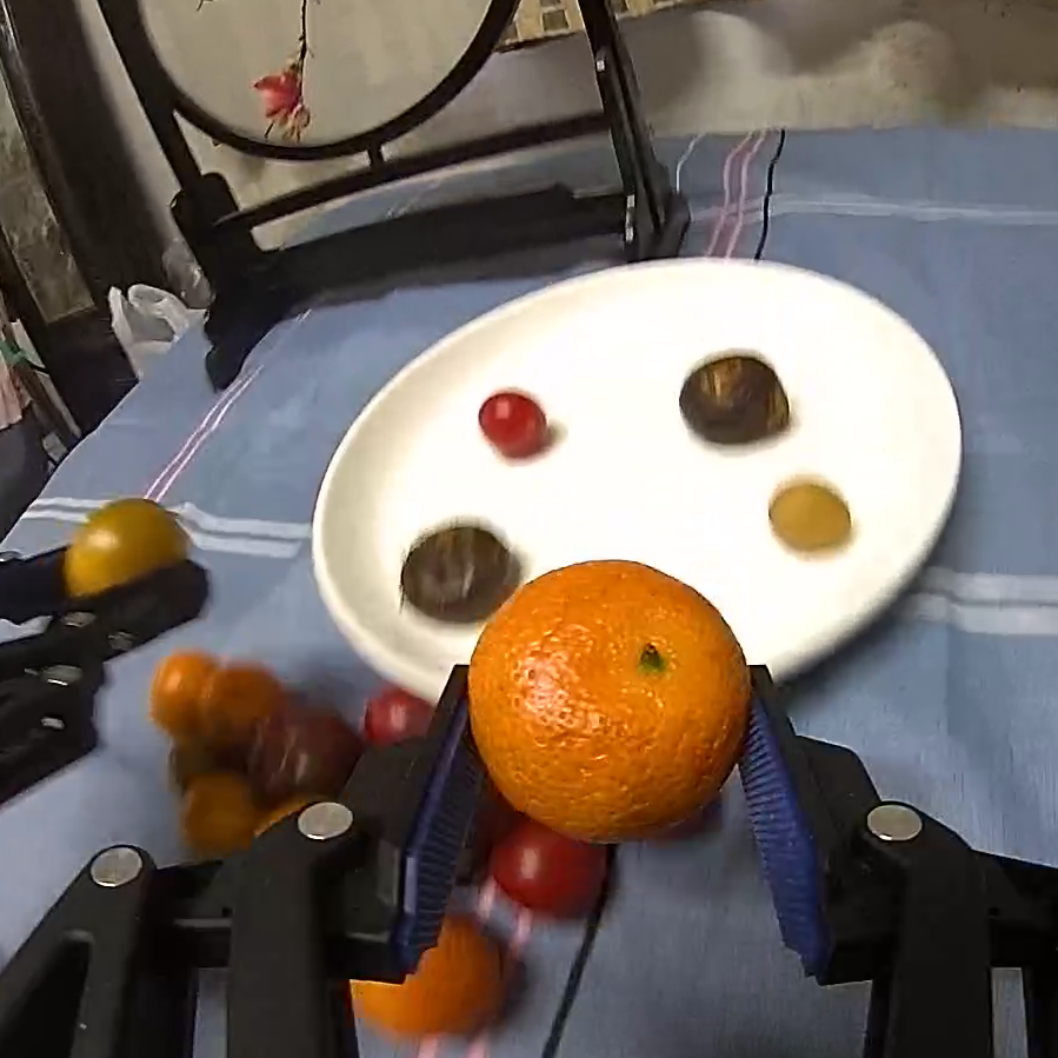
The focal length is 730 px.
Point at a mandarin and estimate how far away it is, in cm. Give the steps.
Pixel: (611, 685)
Edges: (468, 701), (750, 701)
Size in the image = 750 - 468 = 282 px
True size: about 4.1 cm
Depth = focal length * true size / size in the image = 730 * 4.1 / 282 = 10.6 cm
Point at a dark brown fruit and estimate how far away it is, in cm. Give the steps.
Pixel: (729, 398)
Edges: (683, 417), (781, 384)
Size in the image = sqrt((781 - 683)^2 + (417 - 384)^2) = 103 px
True size: about 4.2 cm
Depth = focal length * true size / size in the image = 730 * 4.2 / 103 = 29.8 cm
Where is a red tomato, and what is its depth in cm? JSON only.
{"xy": [546, 871], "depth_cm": 16.7}
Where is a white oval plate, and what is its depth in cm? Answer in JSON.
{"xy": [605, 350], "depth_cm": 35.9}
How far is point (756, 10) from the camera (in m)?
0.847
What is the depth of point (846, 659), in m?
0.215
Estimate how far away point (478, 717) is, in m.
0.101
